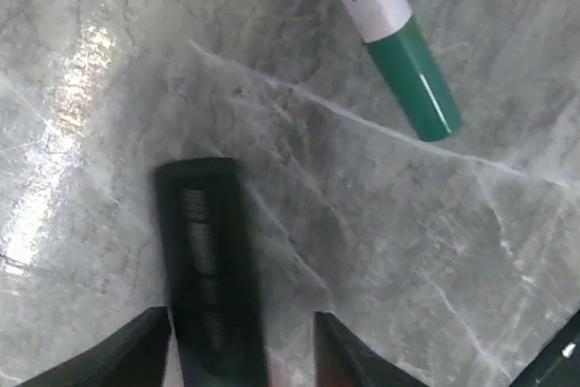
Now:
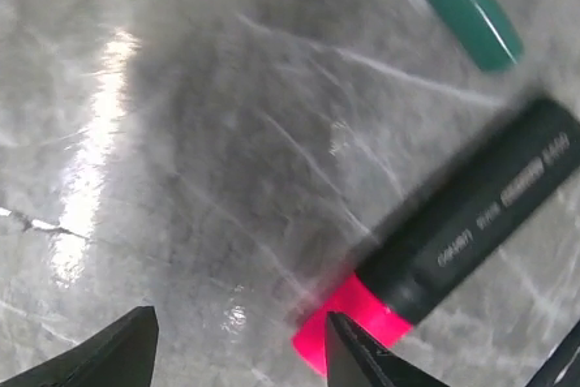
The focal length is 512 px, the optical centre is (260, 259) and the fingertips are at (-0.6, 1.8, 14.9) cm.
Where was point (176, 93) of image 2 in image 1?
[119, 117]
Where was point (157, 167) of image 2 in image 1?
[93, 192]
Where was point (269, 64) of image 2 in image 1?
[220, 95]
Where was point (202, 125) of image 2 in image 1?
[145, 153]
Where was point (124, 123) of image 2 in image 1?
[60, 143]
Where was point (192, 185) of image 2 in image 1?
[130, 214]
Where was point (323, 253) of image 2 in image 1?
[268, 294]
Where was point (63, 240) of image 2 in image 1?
out of view
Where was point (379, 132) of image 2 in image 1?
[331, 174]
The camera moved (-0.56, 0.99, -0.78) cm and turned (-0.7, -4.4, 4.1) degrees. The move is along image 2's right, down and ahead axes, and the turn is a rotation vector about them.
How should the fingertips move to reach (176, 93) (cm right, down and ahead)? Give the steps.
Same point in image 1: (119, 117)
Lens distortion: small
Without the rotation = (119, 117) rotated by (0.7, 4.4, -4.1) degrees = (150, 122)
Parallax in y = 122 - 93 = 29 px
Pixels from centre = 122 - 259 = -137 px
Depth = (focal length × move down - pixels from centre × move ahead) / parallax = (512 × 0.99 - (-137) × (-0.78)) / 29 = (506.88 - 106.86) / 29 = 400.02 / 29 = 13.8 cm
Right of the camera = (x - centre x) × depth / focal length = (176 - 260) × 13.8 / 512 = -2.3 cm
Down from the camera = (y - centre y) × depth / focal length = (93 - 259) × 13.8 / 512 = -4.5 cm
From the fingertips = (right, down, depth) - fingertips = (-2.3, -4.5, 13.8) - (-0.6, 1.8, 14.9) = (-1.7, -6.3, -1.1) cm
If I closed now, would that point be between the fingertips? no
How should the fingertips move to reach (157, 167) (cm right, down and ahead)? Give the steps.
Same point in image 1: (93, 192)
Lens distortion: small
Without the rotation = (93, 192) rotated by (0.7, 4.4, -4.1) degrees = (131, 198)
Parallax in y = 198 - 167 = 31 px
Pixels from centre = 198 - 259 = -61 px
Depth = (focal length × move down - pixels from centre × move ahead) / parallax = (512 × 0.99 - (-61) × (-0.78)) / 31 = (506.88 - 47.58) / 31 = 459.3 / 31 = 14.8 cm
Right of the camera = (x - centre x) × depth / focal length = (157 - 260) × 14.8 / 512 = -3.0 cm
Down from the camera = (y - centre y) × depth / focal length = (167 - 259) × 14.8 / 512 = -2.7 cm
From the fingertips = (right, down, depth) - fingertips = (-3.0, -2.7, 14.8) - (-0.6, 1.8, 14.9) = (-2.4, -4.5, -0.1) cm
If I closed now, would that point be between the fingertips? no
